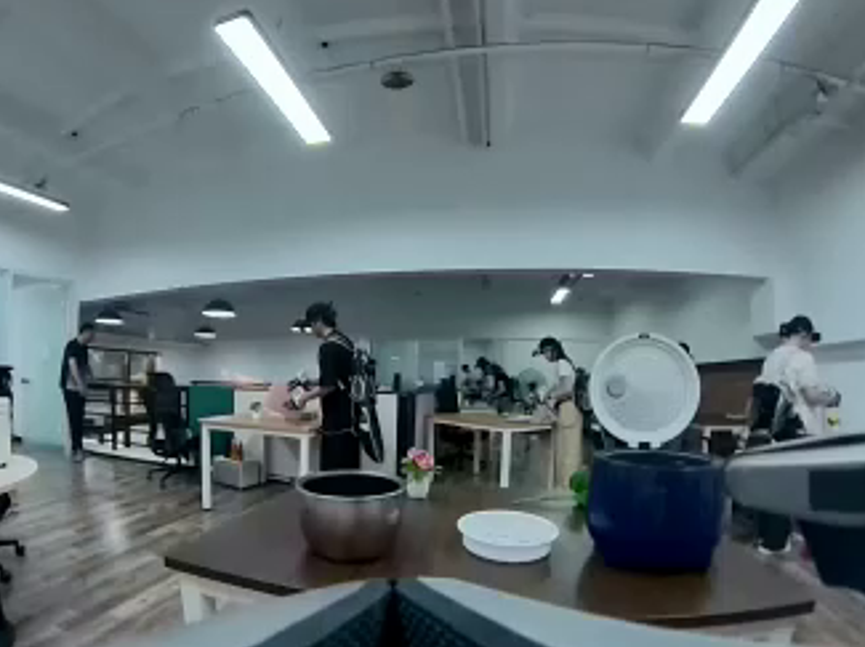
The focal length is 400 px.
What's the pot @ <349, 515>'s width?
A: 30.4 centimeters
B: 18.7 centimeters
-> B
